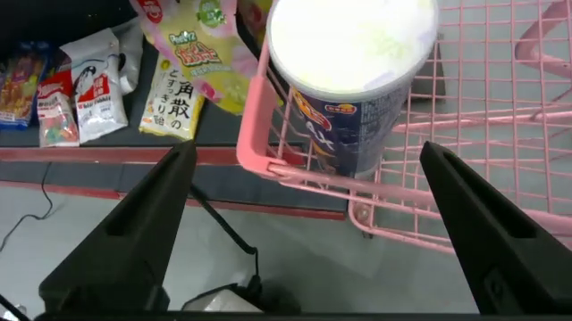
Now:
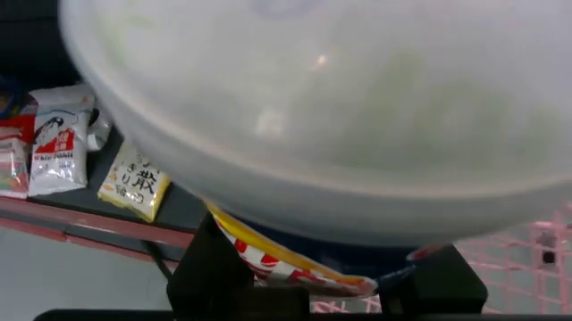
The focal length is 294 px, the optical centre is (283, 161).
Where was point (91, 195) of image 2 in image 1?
[134, 132]
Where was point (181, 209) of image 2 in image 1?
[217, 128]
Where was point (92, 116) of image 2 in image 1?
[120, 60]
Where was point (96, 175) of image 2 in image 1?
[134, 115]
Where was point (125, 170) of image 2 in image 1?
[160, 101]
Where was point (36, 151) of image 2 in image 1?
[78, 100]
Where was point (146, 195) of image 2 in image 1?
[182, 120]
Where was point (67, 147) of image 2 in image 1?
[104, 91]
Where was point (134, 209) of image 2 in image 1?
[174, 135]
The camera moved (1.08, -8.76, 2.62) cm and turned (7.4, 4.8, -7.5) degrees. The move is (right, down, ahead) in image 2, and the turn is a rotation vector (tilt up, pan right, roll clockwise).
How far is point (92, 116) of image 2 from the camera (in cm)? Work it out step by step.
Same point in image 1: (120, 60)
Lens distortion: small
Corrected for the turn = (120, 60) rotated by (-7.4, -4.8, 7.5) degrees = (106, 75)
Shift in y = 75 − 116 = -41 px
Pixels from centre = 75 − 161 = -86 px
Depth = (focal length × move down − pixels from centre × move ahead) ÷ shift = (294 × (-8.76) − (-86) × 2.62) ÷ (-41) = (-2575.44 − (-225.32)) ÷ (-41) = -2350.12 ÷ (-41) = 57.3 cm
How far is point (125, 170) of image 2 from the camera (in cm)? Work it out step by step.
Same point in image 1: (160, 101)
Lens distortion: small
Corrected for the turn = (160, 101) rotated by (-7.4, -4.8, 7.5) degrees = (140, 121)
Shift in y = 121 − 170 = -49 px
Pixels from centre = 121 − 161 = -40 px
Depth = (focal length × move down − pixels from centre × move ahead) ÷ shift = (294 × (-8.76) − (-40) × 2.62) ÷ (-49) = (-2575.44 − (-104.8)) ÷ (-49) = -2470.64 ÷ (-49) = 50.4 cm
